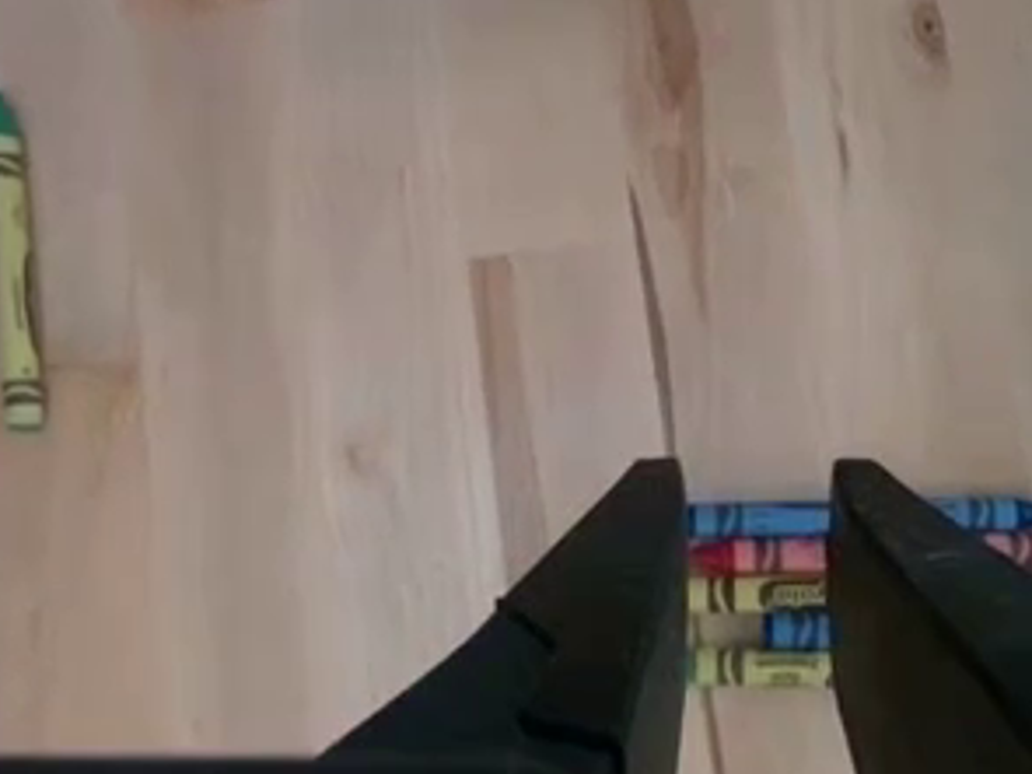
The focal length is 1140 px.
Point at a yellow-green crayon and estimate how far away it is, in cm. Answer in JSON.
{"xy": [1, 127], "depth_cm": 29.9}
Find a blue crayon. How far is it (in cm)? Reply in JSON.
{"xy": [757, 513], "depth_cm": 27.5}
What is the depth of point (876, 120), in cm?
29.5
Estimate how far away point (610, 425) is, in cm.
28.5
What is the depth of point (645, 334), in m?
0.289
